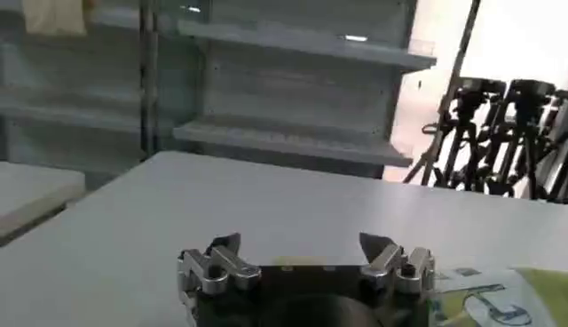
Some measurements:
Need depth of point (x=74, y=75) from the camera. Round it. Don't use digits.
one hundred thirty-eight centimetres
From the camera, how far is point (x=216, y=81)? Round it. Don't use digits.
one hundred thirty-eight centimetres
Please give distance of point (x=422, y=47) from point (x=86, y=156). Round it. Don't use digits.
one hundred seventy-three centimetres
